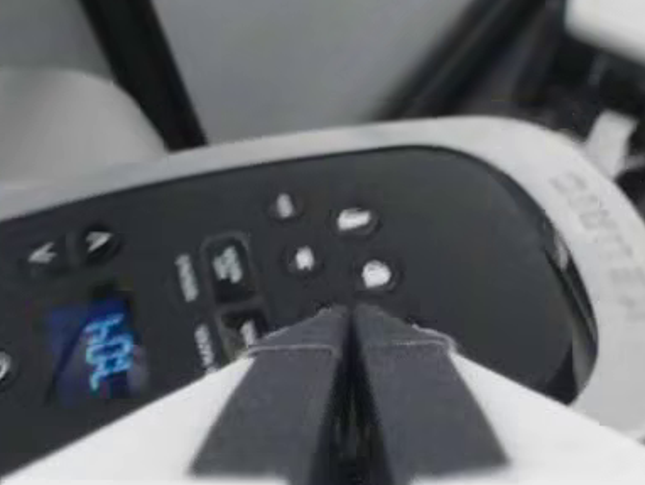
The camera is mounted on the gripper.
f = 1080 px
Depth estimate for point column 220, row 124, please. 505 millimeters
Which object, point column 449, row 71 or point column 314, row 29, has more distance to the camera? Point column 449, row 71
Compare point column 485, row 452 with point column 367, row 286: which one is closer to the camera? Point column 485, row 452
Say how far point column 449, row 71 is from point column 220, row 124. 180 millimeters
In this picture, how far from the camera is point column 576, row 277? 227 millimeters
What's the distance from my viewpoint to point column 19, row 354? 216 millimeters
